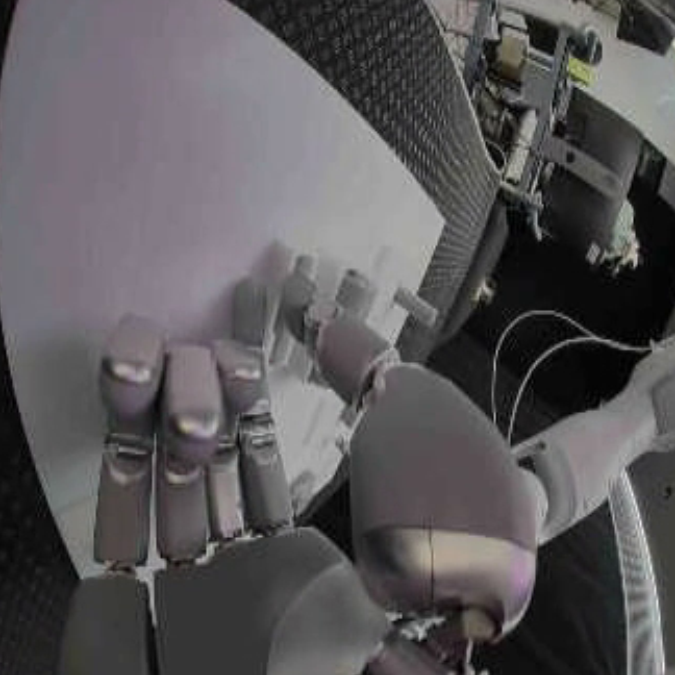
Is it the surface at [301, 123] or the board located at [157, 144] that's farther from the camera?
the surface at [301, 123]
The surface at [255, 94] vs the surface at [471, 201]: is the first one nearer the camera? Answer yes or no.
yes
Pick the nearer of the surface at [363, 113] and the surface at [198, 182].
the surface at [198, 182]
